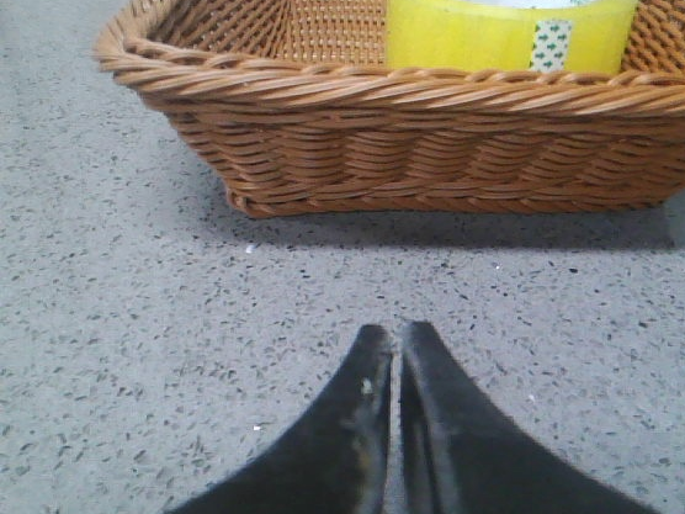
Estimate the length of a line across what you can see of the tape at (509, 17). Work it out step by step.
Actual span ≈ 10.4 cm
Edge pixels: (386, 13), (632, 17)
Apparent span = √((632 − 386)² + (17 − 13)²) = 246 px
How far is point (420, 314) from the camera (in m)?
0.194
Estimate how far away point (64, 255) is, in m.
0.209
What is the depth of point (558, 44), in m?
0.240
